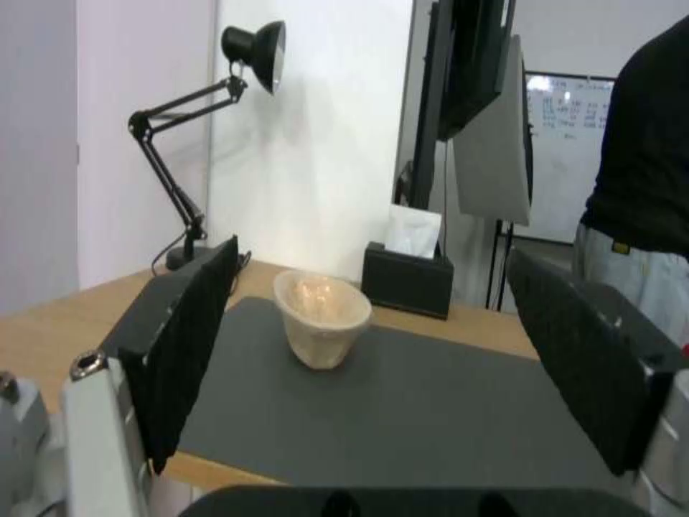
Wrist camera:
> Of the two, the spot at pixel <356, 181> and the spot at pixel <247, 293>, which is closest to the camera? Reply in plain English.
Should be the spot at pixel <247, 293>.
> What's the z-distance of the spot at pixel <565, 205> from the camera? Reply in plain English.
2541 millimeters or so.
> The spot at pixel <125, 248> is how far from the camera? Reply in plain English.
Depth: 1025 millimeters.
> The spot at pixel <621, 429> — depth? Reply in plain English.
80 millimeters or so.
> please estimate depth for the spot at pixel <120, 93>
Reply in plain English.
The spot at pixel <120, 93> sits about 973 millimeters away.
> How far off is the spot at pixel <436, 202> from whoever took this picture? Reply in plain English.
The camera is 2918 millimeters from the spot at pixel <436, 202>.
